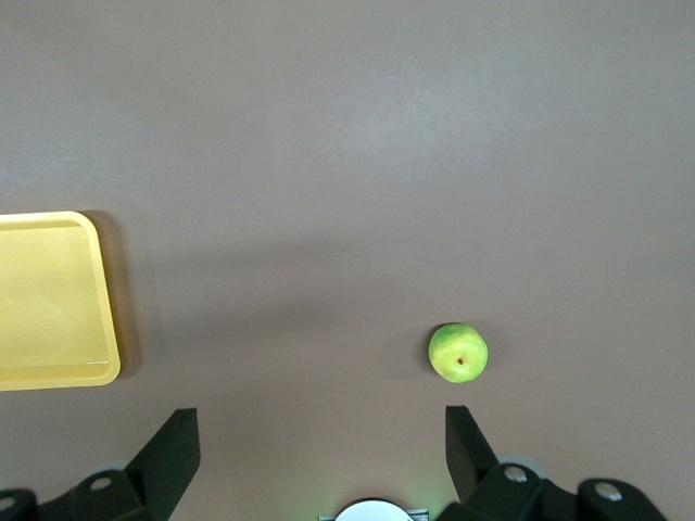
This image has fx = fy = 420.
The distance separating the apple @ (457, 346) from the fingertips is 44.8 centimetres.
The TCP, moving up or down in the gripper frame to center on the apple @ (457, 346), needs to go 10.5 centimetres down.
